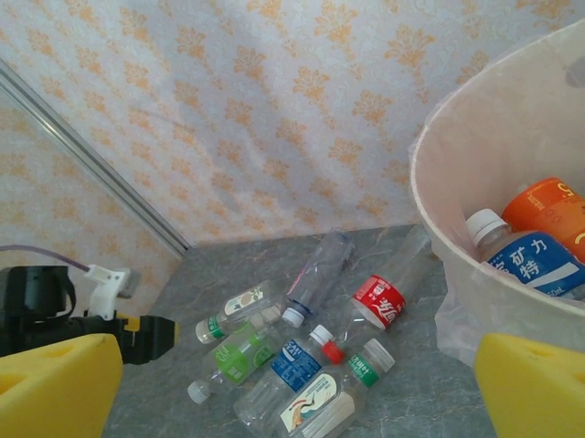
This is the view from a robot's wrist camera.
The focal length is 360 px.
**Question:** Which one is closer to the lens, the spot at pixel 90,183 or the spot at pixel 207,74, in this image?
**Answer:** The spot at pixel 207,74.

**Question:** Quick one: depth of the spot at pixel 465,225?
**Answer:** Close to 30.0 cm.

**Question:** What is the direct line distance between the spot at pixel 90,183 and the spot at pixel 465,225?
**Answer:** Somewhere around 80.7 cm.

